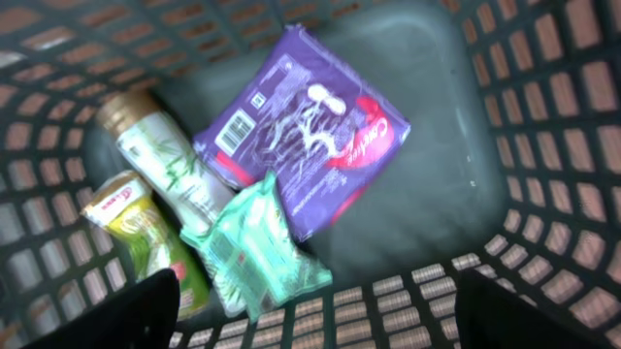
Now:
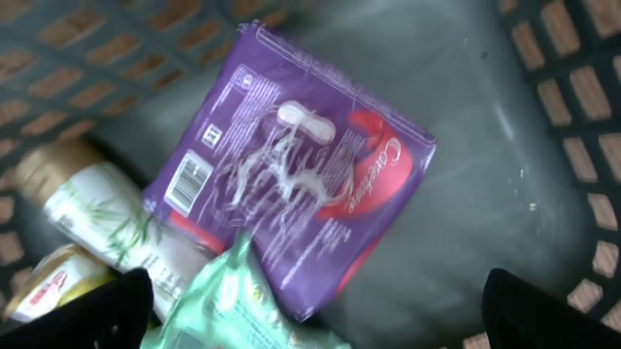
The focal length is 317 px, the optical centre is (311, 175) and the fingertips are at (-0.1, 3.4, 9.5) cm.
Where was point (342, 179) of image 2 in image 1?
[347, 140]
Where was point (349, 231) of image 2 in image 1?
[346, 178]
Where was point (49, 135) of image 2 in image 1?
[125, 85]
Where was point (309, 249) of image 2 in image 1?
[316, 188]
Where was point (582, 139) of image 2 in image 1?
[506, 137]
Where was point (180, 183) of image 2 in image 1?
[230, 131]
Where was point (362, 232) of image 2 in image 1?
[354, 179]
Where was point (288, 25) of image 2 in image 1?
[318, 29]
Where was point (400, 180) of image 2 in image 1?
[384, 147]
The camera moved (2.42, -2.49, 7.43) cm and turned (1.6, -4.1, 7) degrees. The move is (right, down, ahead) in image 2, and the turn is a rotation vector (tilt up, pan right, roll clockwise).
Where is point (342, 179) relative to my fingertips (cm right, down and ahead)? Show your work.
Same point in image 1: (347, 140)
Lens distortion: small
With the camera's turn undone = (347, 140) rotated by (-1.6, 4.1, -7) degrees = (366, 143)
Disparity in y = 143 − 179 = -36 px
Pixels from centre = 143 − 175 = -32 px
Depth = (focal length × move down − pixels from centre × move ahead) ÷ disparity = (317 × (-2.49) − (-32) × 7.43) ÷ (-36) = (-789.33 − (-237.76)) ÷ (-36) = -551.57 ÷ (-36) = 15.3 cm
Right of the camera = (x − centre x) × depth ÷ focal length = (342 − 311) × 15.3 ÷ 317 = 1.5 cm
Down from the camera = (y − centre y) × depth ÷ focal length = (179 − 175) × 15.3 ÷ 317 = 0.2 cm
Offset = (right, down, depth) − fingertips = (1.5, 0.2, 15.3) − (-0.1, 3.4, 9.5) = (1.6, -3.2, 5.8) cm
Between the fingers? no
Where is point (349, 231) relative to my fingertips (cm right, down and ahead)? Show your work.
Same point in image 1: (346, 178)
Lens distortion: small
With the camera's turn undone = (346, 178) rotated by (-1.6, 4.1, -7) degrees = (370, 181)
Disparity in y = 181 − 231 = -50 px
Pixels from centre = 181 − 175 = 6 px
Depth = (focal length × move down − pixels from centre × move ahead) ÷ disparity = (317 × (-2.49) − 6 × 7.43) ÷ (-50) = (-789.33 − 44.58) ÷ (-50) = -833.91 ÷ (-50) = 16.7 cm
Right of the camera = (x − centre x) × depth ÷ focal length = (349 − 311) × 16.7 ÷ 317 = 2.0 cm
Down from the camera = (y − centre y) × depth ÷ focal length = (231 − 175) × 16.7 ÷ 317 = 3.0 cm
Offset = (right, down, depth) − fingertips = (2.0, 3.0, 16.7) − (-0.1, 3.4, 9.5) = (2.1, -0.4, 7.2) cm
Between the fingers? no
